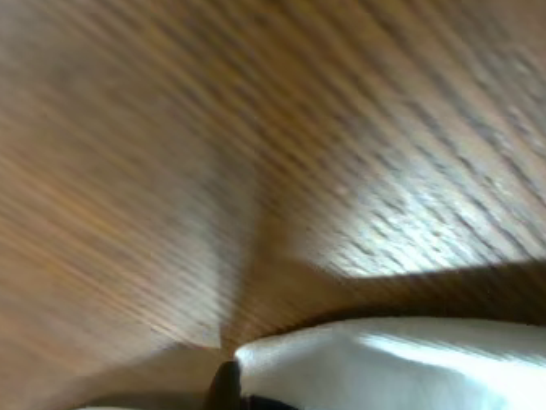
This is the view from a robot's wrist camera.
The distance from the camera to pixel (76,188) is 0.07 meters.
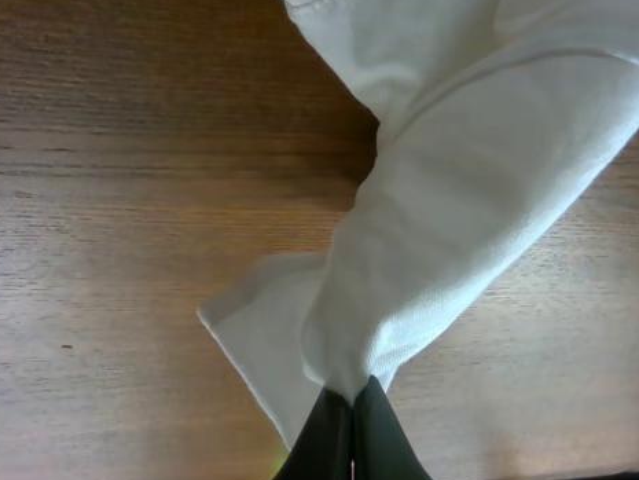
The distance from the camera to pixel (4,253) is 0.21 meters.
